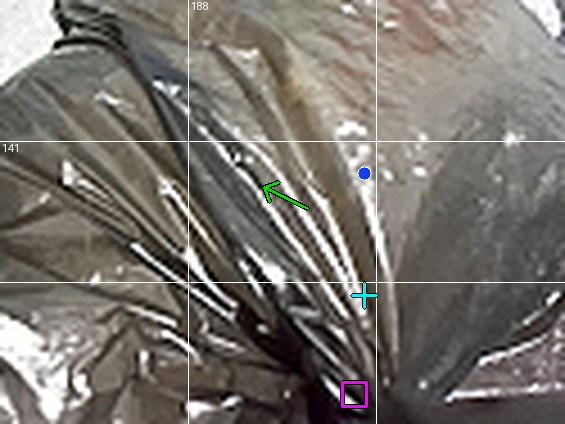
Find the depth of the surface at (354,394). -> approximately 4.4 inches
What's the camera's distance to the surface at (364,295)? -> approximately 4.4 inches
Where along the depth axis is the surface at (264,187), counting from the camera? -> approximately 4.6 inches
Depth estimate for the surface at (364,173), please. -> approximately 4.6 inches
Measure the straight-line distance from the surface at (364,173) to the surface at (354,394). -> approximately 2.4 inches
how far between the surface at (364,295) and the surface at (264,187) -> approximately 1.6 inches
